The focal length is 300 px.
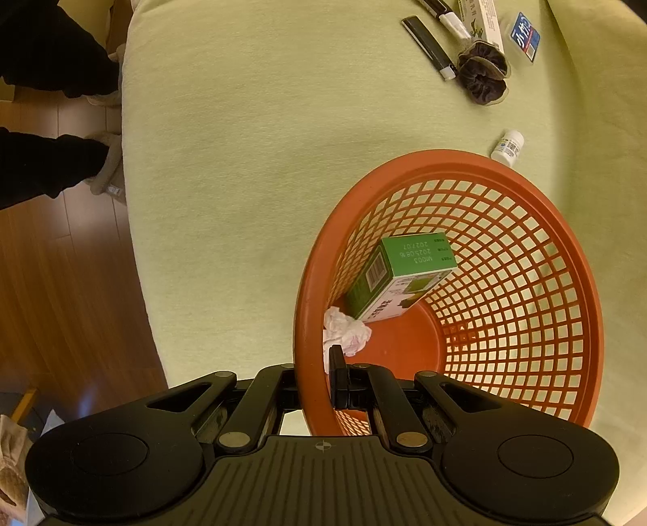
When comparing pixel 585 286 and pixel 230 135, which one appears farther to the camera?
pixel 230 135

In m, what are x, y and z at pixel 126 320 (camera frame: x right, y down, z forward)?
(-0.602, 0.122, 0.761)

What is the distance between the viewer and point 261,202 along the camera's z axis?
207 mm

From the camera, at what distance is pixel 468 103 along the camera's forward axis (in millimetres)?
219

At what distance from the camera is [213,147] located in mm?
182

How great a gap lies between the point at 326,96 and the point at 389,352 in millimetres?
191

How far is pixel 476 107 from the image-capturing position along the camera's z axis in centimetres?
22.3

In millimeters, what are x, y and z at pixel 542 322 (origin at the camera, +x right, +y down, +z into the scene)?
(140, 28, 159)

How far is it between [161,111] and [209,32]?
67 millimetres

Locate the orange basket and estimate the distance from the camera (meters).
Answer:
[465,162], 0.119 meters

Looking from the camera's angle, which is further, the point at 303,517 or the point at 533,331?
the point at 533,331

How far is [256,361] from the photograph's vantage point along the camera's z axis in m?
0.259

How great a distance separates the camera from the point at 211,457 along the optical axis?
2.06 inches

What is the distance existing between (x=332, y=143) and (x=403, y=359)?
166 mm

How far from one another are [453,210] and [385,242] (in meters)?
0.047

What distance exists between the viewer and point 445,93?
21.0 centimetres

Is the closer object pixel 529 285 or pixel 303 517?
pixel 303 517

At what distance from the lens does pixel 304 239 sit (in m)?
0.226
